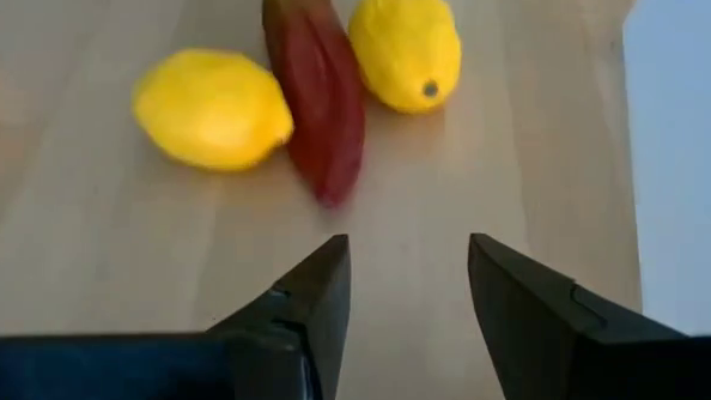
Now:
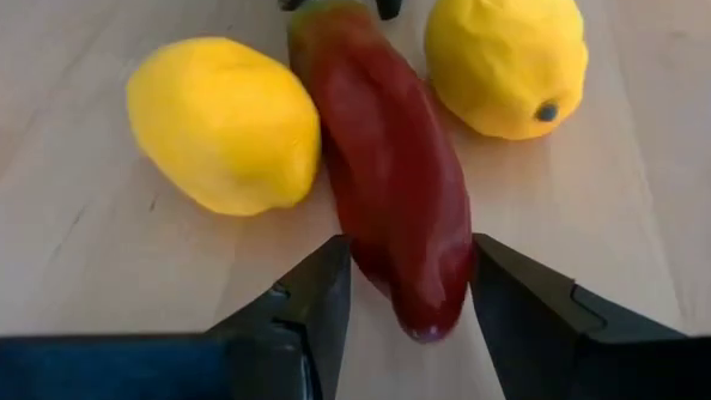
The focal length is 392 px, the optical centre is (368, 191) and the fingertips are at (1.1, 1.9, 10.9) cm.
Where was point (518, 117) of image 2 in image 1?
[410, 95]
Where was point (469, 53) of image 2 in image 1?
[373, 49]
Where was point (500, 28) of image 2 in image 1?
[395, 31]
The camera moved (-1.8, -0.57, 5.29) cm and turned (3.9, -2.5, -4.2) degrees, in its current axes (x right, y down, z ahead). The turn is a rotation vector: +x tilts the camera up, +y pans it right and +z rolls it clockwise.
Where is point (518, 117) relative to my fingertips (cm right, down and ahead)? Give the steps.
Same point in image 1: (410, 95)
Lens distortion: small
With the camera's turn undone = (410, 95) rotated by (-3.9, 2.5, 4.2) degrees = (433, 126)
Shift in x = 433 - 518 = -85 px
Pixels from centre = 433 - 368 = 65 px
Depth = (focal length * move right - pixels from centre * move ahead) / shift = (392 * (-1.8) - 65 * 5.29) / (-85) = (-705.6 - 343.85) / (-85) = -1049.45 / (-85) = 12.3 cm
Right of the camera = (x - centre x) * depth / focal length = (518 - 368) * 12.3 / 392 = 4.7 cm
Down from the camera = (y - centre y) * depth / focal length = (117 - 191) * 12.3 / 392 = -2.3 cm
From the fingertips = (right, down, depth) - fingertips = (4.7, -2.3, 12.3) - (1.1, 1.9, 10.9) = (3.6, -4.2, 1.4) cm
Between the fingers? no
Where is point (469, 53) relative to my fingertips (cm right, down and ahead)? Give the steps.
Same point in image 1: (373, 49)
Lens distortion: small
With the camera's turn undone = (373, 49) rotated by (-3.9, 2.5, 4.2) degrees = (399, 80)
Shift in x = 399 - 469 = -70 px
Pixels from centre = 399 - 368 = 31 px
Depth = (focal length * move right - pixels from centre * move ahead) / shift = (392 * (-1.8) - 31 * 5.29) / (-70) = (-705.6 - 163.99) / (-70) = -869.59 / (-70) = 12.4 cm
Right of the camera = (x - centre x) * depth / focal length = (469 - 368) * 12.4 / 392 = 3.2 cm
Down from the camera = (y - centre y) * depth / focal length = (53 - 191) * 12.4 / 392 = -4.4 cm
From the fingertips = (right, down, depth) - fingertips = (3.2, -4.4, 12.4) - (1.1, 1.9, 10.9) = (2.1, -6.3, 1.5) cm
Between the fingers? no
